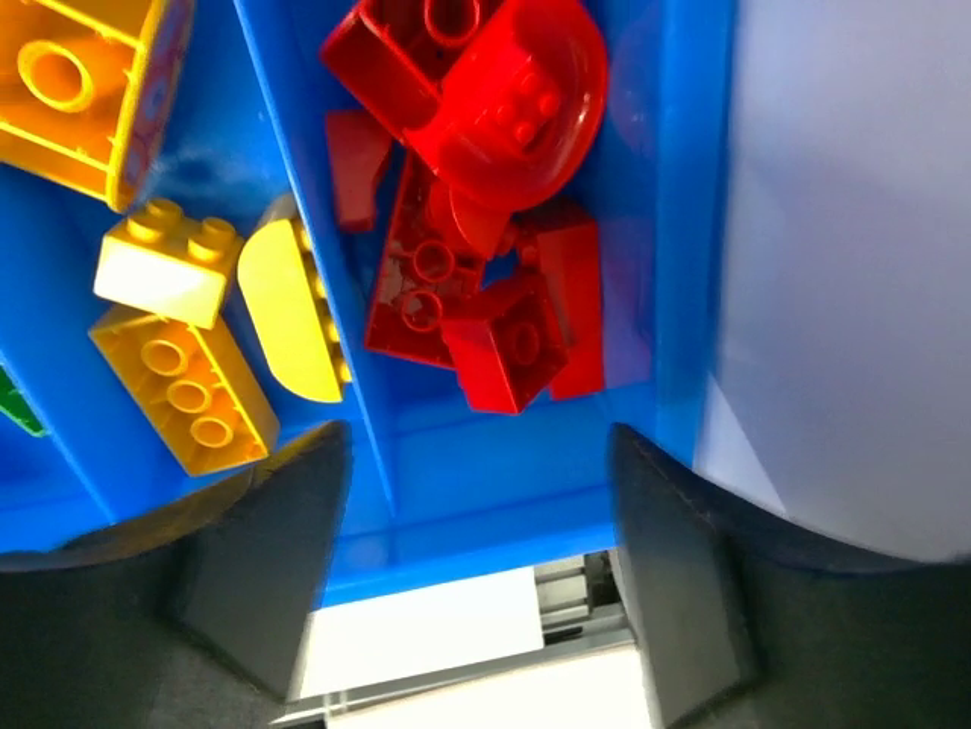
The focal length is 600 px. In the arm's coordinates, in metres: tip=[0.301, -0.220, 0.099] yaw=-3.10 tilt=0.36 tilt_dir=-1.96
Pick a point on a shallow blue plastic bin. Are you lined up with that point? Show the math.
Shallow blue plastic bin: pixel (483, 492)
Going straight down, the gripper lands at: (463, 366)
Error right in the image ~ 0.004 m
Error up in the image ~ -0.046 m
Image right, in the arm's axes = (cos(yaw), sin(yaw)) = (cos(-3.10), sin(-3.10)) = (-0.999, -0.042)
Image up, in the arm's axes = (-sin(yaw), cos(yaw)) = (0.042, -0.999)
Move = error right * image right + error up * image up = 0.004 * (-0.999, -0.042) + (-0.046) * (0.042, -0.999) = (-0.006, 0.046) m
Target = tip + move = (0.301, -0.220) + (-0.006, 0.046) = (0.295, -0.174) m
Length of the move = sqrt((-0.006)**2 + 0.046**2) = 0.046 m
Lined up (within 0.02 m)? 0.046 >= 0.02, so no
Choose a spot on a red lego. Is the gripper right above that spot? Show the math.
Red lego: pixel (504, 337)
Going straight down, the gripper lands at: (463, 366)
Error right in the image ~ 0.012 m
Error up in the image ~ 0.007 m
Image right, in the arm's axes = (cos(yaw), sin(yaw)) = (cos(-3.10), sin(-3.10)) = (-0.999, -0.042)
Image up, in the arm's axes = (-sin(yaw), cos(yaw)) = (0.042, -0.999)
Move = error right * image right + error up * image up = 0.012 * (-0.999, -0.042) + 0.007 * (0.042, -0.999) = (-0.012, -0.007) m
Target = tip + move = (0.301, -0.220) + (-0.012, -0.007) = (0.289, -0.227) m
Length of the move = sqrt((-0.012)**2 + (-0.007)**2) = 0.014 m
Lined up (within 0.02 m)? 0.014 < 0.02, so yes
